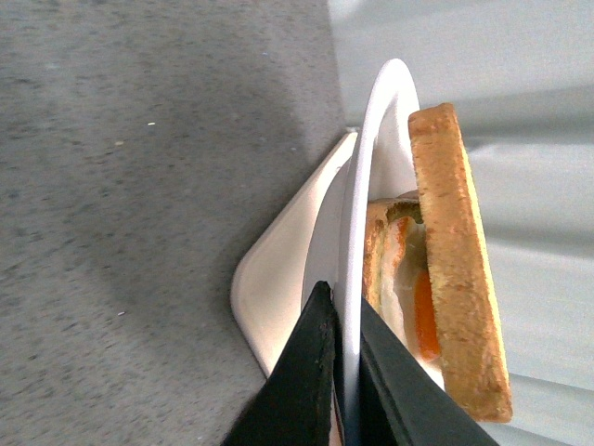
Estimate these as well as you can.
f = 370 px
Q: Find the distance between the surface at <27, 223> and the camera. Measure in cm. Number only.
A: 15.3
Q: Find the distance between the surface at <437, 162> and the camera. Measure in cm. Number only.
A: 12.5
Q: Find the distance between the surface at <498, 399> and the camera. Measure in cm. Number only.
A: 10.4
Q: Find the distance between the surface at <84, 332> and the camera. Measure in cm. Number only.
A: 17.6
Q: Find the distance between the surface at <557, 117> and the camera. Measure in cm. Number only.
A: 32.9
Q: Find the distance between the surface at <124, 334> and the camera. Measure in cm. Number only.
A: 19.6
